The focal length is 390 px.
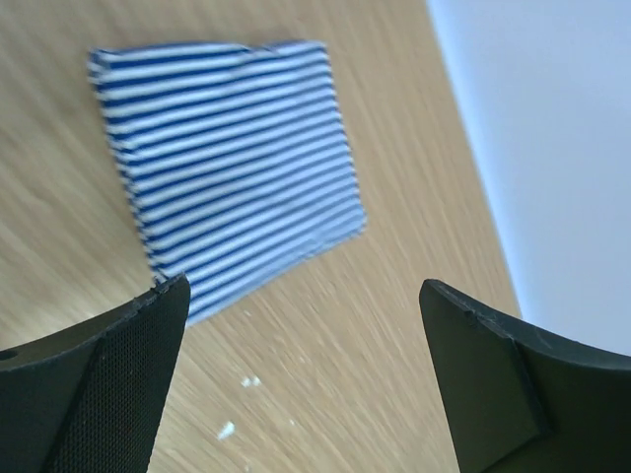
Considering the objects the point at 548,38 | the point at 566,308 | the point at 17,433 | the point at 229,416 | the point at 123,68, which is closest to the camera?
the point at 17,433

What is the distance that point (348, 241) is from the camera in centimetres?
39.8

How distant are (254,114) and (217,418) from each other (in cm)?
24.2

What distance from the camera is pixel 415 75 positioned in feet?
1.502

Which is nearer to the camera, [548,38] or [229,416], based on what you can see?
[229,416]

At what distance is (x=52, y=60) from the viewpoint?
224mm

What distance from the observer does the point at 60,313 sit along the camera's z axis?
0.770ft

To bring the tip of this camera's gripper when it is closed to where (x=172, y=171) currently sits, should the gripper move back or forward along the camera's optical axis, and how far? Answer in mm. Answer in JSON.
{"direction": "forward", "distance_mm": 107}

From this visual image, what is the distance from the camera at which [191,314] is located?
0.876 ft

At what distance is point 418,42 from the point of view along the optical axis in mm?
458

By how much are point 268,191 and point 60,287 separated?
0.500 ft

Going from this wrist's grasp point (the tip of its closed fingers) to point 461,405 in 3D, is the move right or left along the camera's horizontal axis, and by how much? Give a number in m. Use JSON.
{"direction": "right", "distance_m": 0.045}

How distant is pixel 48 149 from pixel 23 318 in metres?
0.100

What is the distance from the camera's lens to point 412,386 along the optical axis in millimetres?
495

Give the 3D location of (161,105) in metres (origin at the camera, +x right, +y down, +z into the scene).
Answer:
(-0.100, -0.086, 0.248)

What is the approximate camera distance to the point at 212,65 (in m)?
0.268

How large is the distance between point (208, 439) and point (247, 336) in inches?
3.35

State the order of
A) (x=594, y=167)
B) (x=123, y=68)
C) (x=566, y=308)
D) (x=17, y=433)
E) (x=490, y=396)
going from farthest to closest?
(x=566, y=308) > (x=594, y=167) > (x=123, y=68) > (x=490, y=396) > (x=17, y=433)

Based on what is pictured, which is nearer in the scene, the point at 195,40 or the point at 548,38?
the point at 195,40

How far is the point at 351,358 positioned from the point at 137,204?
0.271 m

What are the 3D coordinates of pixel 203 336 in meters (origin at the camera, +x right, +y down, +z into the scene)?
(-0.087, 0.076, 0.299)

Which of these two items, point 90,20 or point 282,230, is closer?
point 90,20

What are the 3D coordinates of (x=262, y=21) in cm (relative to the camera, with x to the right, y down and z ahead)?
(-4.4, -17.8, 31.5)

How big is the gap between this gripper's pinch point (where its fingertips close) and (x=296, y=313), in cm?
21.7

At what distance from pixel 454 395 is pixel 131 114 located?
0.235m

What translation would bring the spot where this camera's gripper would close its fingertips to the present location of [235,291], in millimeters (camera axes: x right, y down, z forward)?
(-57, 21, 139)

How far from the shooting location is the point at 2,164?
0.695ft
